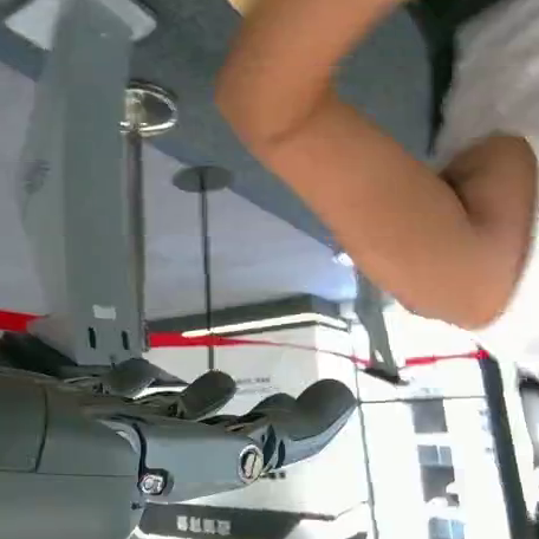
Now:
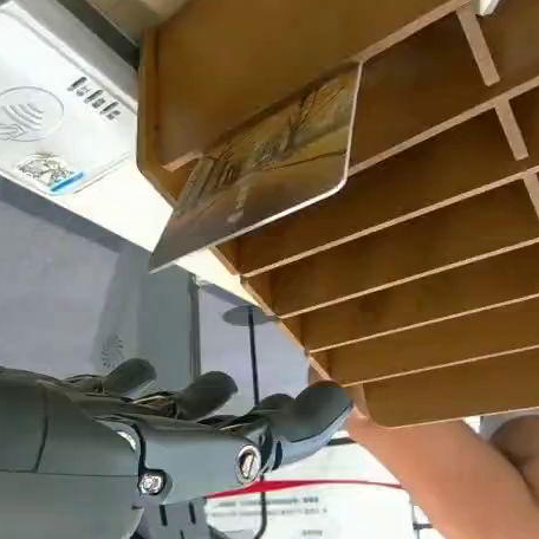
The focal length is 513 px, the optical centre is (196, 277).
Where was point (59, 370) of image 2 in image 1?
[6, 245]
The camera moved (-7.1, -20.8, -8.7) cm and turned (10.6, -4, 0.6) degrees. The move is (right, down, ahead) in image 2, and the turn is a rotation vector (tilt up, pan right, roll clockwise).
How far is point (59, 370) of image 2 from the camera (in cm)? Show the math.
Match in image 1: (6, 245)
Lens distortion: small
Without the rotation = (6, 245) rotated by (-10.6, 4, -0.6) degrees = (45, 342)
Disparity in y = 342 - 370 = -28 px
Pixels from centre = 342 - 277 = 65 px
Depth = (focal length * move down - pixels from centre * move ahead) / disparity = (513 * (-20.8) - 65 * (-8.7)) / (-28) = (-10670.4 - (-565.5)) / (-28) = -10104.9 / (-28) = 360.9 cm
